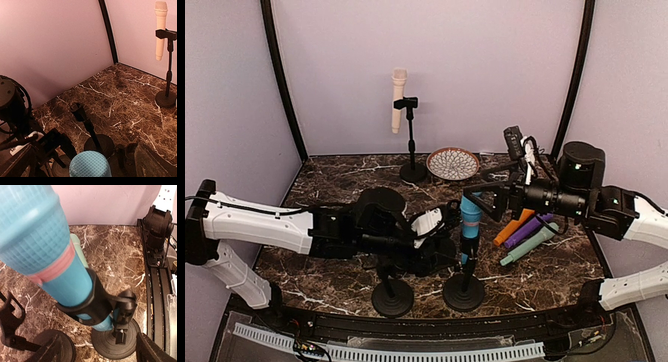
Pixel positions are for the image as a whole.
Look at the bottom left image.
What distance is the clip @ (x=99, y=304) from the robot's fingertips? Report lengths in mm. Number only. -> 30
